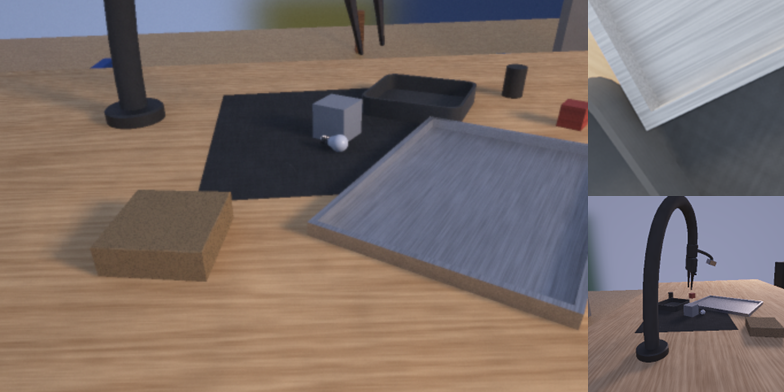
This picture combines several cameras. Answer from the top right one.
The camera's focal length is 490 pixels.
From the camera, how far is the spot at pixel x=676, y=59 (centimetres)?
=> around 23.5 cm
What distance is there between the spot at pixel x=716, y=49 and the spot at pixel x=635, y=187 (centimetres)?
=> around 8.7 cm
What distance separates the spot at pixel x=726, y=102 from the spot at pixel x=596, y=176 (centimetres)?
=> around 8.5 cm
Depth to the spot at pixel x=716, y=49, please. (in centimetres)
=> around 22.7 cm
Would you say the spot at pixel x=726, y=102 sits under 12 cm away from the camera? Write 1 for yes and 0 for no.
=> 0
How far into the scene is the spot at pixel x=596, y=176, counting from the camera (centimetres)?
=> around 27.0 cm
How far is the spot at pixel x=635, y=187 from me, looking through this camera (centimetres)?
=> around 26.3 cm
